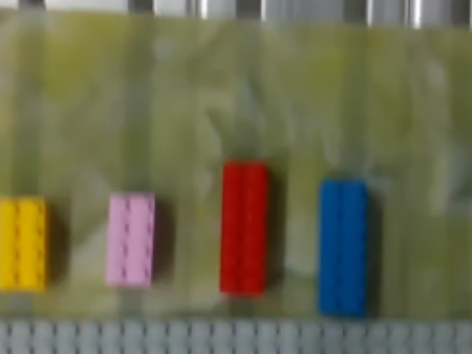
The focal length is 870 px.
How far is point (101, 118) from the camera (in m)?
0.31
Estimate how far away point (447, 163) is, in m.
0.31
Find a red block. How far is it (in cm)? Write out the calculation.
Position in the image: (246, 175)
Edge pixels: (242, 295), (245, 163)
Apparent size = sqrt((245 - 242)**2 + (295 - 163)**2) = 132 px
Actual size ~ 4.5 cm
Distance from the camera = focal length * actual size / apparent size = 870 * 4.5 / 132 = 29.7 cm
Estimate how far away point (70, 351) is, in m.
0.30
